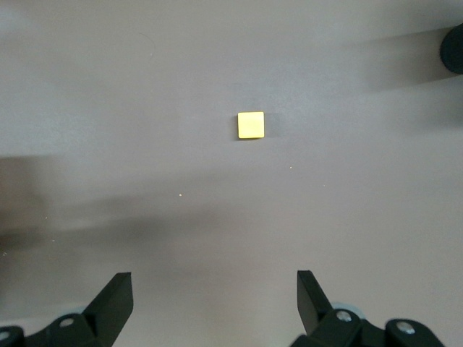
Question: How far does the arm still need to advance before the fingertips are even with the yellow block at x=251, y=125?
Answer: Something like 15.6in.

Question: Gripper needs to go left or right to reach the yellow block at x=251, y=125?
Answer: Right for the yellow block at x=251, y=125.

